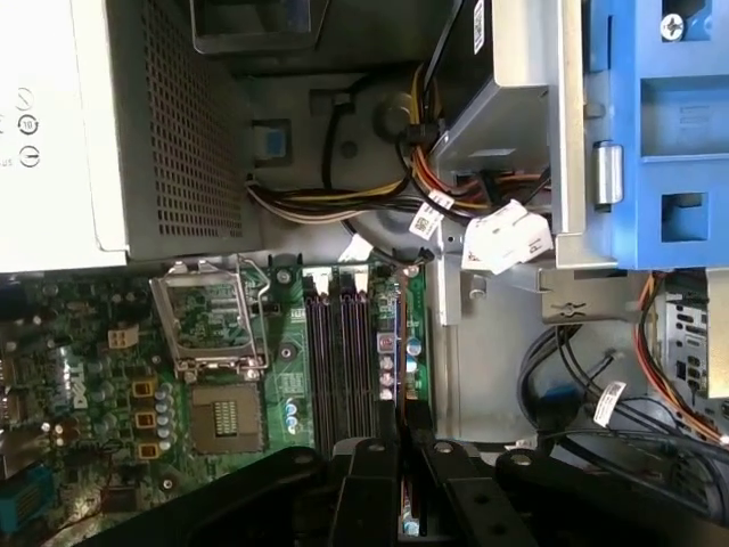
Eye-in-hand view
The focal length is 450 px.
Q: what depth is the spot at (191, 509) at
[m] Format: JSON
A: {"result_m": 0.084}
Q: What's the z-distance of the spot at (17, 401) from the camera? [m] Format: JSON
A: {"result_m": 0.256}
Q: Looking at this photo, is the spot at (464, 173) or the spot at (515, 521) farther from where the picture was taken? Format: JSON
A: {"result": "spot at (464, 173)"}
